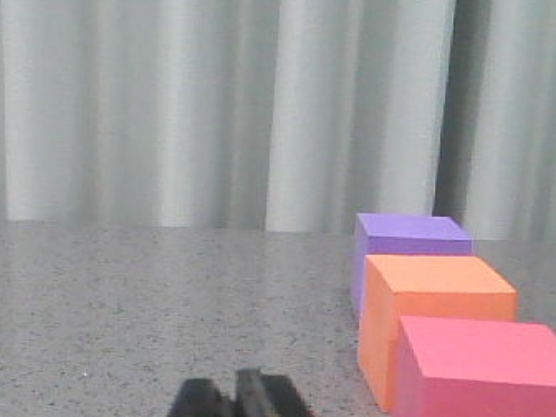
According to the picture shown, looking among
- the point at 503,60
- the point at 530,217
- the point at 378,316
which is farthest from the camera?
the point at 530,217

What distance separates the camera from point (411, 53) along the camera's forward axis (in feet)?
2.29

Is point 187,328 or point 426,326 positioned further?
point 187,328

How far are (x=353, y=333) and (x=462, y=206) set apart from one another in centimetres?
29.0

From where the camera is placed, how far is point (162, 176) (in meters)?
0.71

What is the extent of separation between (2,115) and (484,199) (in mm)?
430

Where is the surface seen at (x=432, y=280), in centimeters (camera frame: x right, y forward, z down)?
(7.4, 39.3, 3.5)

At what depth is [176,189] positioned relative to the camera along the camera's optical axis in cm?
71.2

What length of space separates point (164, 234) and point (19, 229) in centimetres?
12.6

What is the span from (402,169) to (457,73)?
0.10 metres

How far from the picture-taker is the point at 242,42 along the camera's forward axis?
0.71m

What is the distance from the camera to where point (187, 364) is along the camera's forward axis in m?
0.43

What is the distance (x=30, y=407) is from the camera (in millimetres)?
371

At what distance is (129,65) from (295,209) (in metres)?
0.19

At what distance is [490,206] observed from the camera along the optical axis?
729 mm

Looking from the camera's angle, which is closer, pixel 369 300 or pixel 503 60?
pixel 369 300

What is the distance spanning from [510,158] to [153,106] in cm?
31.5

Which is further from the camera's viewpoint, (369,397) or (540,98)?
(540,98)

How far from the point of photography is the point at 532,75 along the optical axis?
2.345 ft

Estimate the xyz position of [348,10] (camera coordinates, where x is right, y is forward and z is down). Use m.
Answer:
(0.059, 0.699, -0.166)

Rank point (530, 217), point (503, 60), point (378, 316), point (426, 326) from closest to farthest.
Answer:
point (426, 326) → point (378, 316) → point (503, 60) → point (530, 217)

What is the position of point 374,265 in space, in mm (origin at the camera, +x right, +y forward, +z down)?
(49, 415, 29)

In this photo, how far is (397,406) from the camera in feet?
1.10
